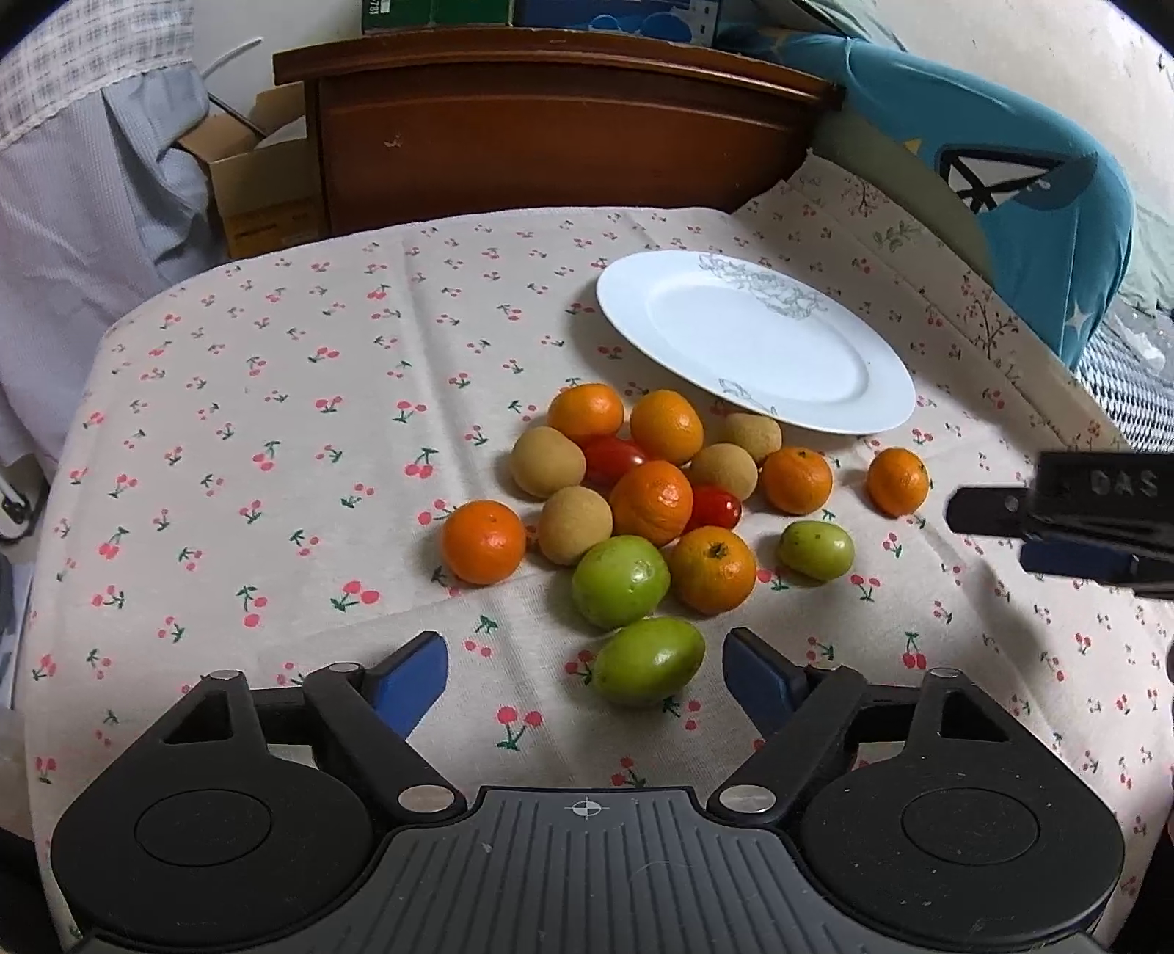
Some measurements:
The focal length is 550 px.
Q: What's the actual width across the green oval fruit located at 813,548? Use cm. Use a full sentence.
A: From the image, the width of the green oval fruit located at 813,548 is estimated at 2 centimetres.
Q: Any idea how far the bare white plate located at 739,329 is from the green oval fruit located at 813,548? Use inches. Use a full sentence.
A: Going straight from the bare white plate located at 739,329 to the green oval fruit located at 813,548 covers 7 inches.
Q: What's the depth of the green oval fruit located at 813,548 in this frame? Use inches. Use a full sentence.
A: Along the camera's viewing axis, the green oval fruit located at 813,548 is 8 inches out.
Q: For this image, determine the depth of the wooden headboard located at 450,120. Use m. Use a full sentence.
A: In this image, the depth of the wooden headboard located at 450,120 is roughly 0.35 metres.
